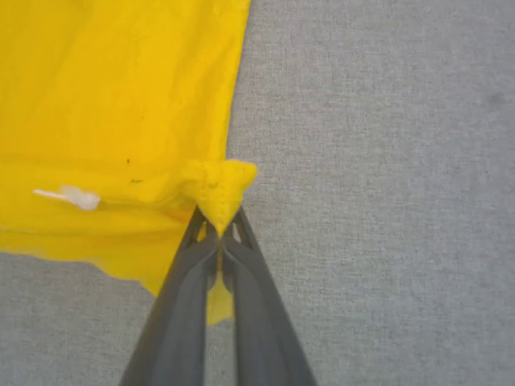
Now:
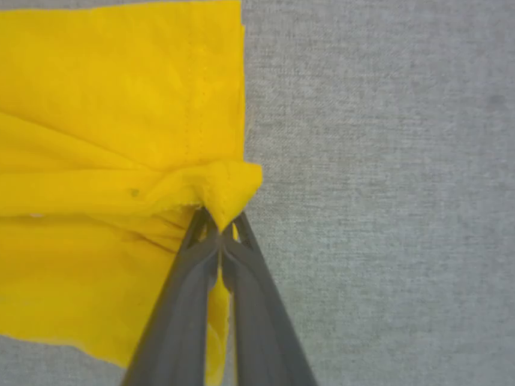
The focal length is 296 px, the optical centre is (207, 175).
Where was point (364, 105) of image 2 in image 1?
[334, 209]
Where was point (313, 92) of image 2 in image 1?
[299, 200]
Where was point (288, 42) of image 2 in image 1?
[282, 168]
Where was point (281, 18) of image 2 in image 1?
[277, 153]
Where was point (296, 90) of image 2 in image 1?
[287, 199]
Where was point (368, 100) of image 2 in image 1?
[337, 206]
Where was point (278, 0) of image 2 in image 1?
[275, 142]
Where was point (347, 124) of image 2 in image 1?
[323, 222]
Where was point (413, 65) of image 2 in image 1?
[368, 183]
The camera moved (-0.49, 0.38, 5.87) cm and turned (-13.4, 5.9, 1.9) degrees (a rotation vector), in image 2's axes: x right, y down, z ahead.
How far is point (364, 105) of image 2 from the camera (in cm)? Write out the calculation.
In image 1: (334, 209)
Lens distortion: small
With the camera's turn undone = (334, 209) rotated by (13.4, -5.9, -1.9) degrees = (299, 136)
Shift in x = 299 - 364 = -65 px
Pixels from centre = 299 - 207 = 92 px
Depth = (focal length · move right - pixels from centre · move ahead) / shift = (296 · (-0.49) - 92 · 5.87) / (-65) = (-145.04 - 540.04) / (-65) = -685.08 / (-65) = 10.5 cm
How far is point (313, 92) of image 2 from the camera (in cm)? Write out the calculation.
In image 1: (299, 200)
Lens distortion: small
With the camera's turn undone = (299, 200) rotated by (13.4, -5.9, -1.9) degrees = (267, 128)
Shift in x = 267 - 313 = -46 px
Pixels from centre = 267 - 207 = 60 px
Depth = (focal length · move right - pixels from centre · move ahead) / shift = (296 · (-0.49) - 60 · 5.87) / (-46) = (-145.04 - 352.2) / (-46) = -497.24 / (-46) = 10.8 cm
